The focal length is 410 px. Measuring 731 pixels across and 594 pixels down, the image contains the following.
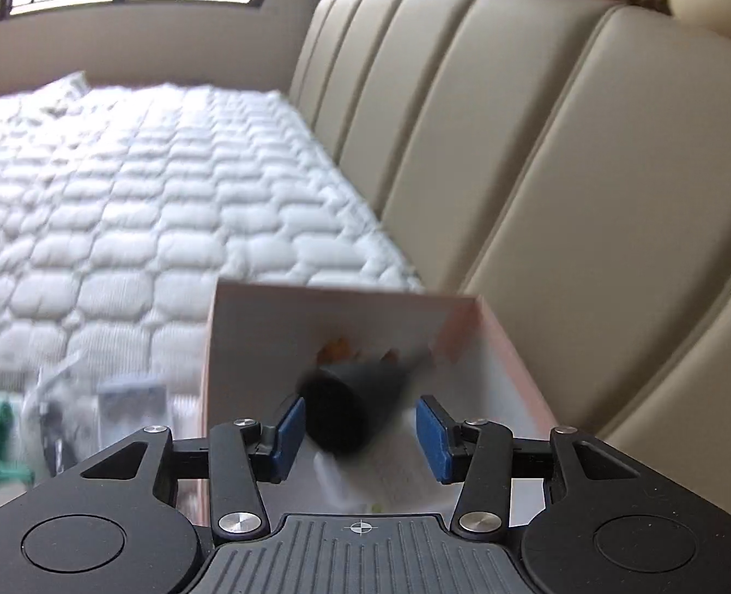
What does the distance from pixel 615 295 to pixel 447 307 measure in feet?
0.412

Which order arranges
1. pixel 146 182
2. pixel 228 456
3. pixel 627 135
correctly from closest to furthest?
pixel 228 456 < pixel 627 135 < pixel 146 182

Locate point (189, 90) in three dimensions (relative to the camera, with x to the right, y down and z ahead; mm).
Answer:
(-454, -538, 893)

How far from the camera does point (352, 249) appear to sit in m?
0.448

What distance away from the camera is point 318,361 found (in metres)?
0.279

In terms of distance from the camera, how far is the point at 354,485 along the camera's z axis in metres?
0.210

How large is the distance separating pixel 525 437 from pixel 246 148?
601mm

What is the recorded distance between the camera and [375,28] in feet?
1.812

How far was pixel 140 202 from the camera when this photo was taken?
1.396 feet

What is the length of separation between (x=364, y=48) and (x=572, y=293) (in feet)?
1.772

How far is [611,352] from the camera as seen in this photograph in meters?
0.223

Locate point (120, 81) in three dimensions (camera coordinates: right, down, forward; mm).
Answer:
(-1110, -994, 1426)

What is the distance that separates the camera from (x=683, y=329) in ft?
0.590

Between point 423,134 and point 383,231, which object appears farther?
point 383,231

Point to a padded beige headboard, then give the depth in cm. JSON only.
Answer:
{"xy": [549, 164], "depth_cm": 27.4}

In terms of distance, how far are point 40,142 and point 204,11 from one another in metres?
1.361

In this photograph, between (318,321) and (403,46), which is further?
(403,46)

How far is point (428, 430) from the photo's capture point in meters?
0.121
